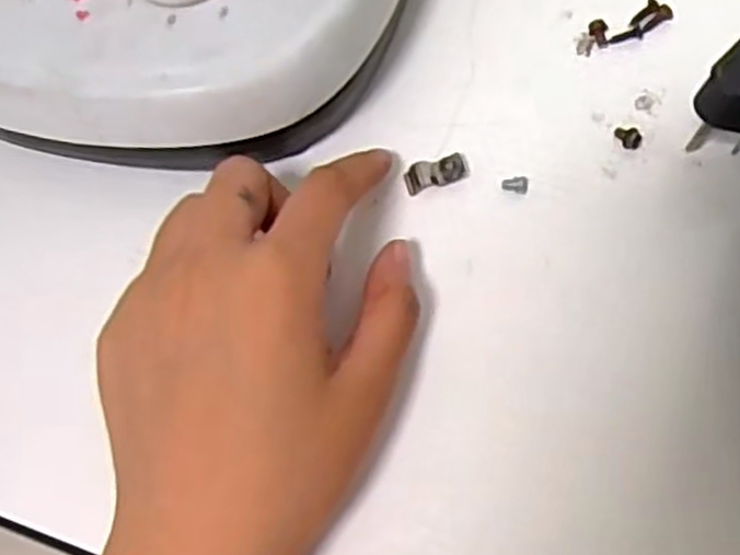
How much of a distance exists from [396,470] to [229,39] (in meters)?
0.144

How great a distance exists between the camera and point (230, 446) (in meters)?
0.210

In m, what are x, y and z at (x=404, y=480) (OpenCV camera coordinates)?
(0.011, 0.061, 0.238)

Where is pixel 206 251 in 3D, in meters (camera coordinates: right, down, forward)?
(-0.044, -0.007, 0.232)

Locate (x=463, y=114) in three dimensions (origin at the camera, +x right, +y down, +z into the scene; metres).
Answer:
(0.036, -0.060, 0.300)

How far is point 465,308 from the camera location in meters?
0.262

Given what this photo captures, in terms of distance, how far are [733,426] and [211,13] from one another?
0.210 m

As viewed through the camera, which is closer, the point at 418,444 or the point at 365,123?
the point at 418,444

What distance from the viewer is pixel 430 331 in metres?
0.259

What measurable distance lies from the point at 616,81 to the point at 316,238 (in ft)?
0.459

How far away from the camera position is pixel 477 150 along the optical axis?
0.292m

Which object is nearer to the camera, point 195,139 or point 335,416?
point 335,416

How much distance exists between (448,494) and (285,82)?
140 millimetres

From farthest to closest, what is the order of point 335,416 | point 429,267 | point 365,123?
point 365,123 → point 429,267 → point 335,416

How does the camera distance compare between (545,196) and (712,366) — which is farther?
(545,196)

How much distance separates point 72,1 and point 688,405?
0.769ft

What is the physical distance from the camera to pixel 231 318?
21.7cm

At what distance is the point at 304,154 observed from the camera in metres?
0.298

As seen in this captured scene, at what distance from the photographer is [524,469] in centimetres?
23.7

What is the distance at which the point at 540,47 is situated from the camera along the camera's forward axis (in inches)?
12.18

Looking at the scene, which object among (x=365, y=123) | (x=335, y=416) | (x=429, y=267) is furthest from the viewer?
(x=365, y=123)

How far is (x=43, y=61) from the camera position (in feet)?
0.891

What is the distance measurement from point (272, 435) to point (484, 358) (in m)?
0.076
